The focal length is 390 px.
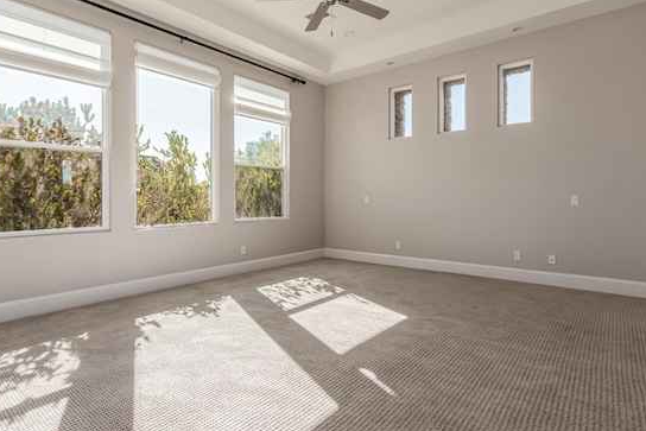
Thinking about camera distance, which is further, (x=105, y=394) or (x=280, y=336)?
(x=280, y=336)

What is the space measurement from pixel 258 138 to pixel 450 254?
333 cm

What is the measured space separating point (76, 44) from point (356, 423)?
13.8 feet

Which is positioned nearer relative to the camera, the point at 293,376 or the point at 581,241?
the point at 293,376

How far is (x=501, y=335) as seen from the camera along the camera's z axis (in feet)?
10.4

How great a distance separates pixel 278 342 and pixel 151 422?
3.87 feet

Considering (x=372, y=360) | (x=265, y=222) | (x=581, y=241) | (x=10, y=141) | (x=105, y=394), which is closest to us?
(x=105, y=394)

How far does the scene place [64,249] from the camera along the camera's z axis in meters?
3.69

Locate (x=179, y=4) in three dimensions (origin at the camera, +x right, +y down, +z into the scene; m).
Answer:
(-1.56, -2.30, 4.11)

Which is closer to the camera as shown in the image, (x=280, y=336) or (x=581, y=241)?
(x=280, y=336)

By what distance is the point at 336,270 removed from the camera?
5.84 m

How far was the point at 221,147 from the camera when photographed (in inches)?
205

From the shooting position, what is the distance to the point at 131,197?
13.8 ft

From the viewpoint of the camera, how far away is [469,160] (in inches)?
217

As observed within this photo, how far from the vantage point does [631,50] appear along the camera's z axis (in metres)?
4.32

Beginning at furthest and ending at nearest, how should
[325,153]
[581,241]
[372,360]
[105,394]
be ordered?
[325,153], [581,241], [372,360], [105,394]

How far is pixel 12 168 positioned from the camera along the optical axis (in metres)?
3.41

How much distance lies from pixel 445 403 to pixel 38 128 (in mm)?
4058

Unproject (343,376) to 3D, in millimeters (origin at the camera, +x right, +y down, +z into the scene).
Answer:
(123, 980, 2404)

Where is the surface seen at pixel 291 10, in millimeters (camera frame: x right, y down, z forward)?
(-393, -2546, 4739)

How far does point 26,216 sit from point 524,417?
13.6 feet

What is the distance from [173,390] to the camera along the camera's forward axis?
2201mm

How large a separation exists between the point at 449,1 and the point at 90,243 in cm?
488
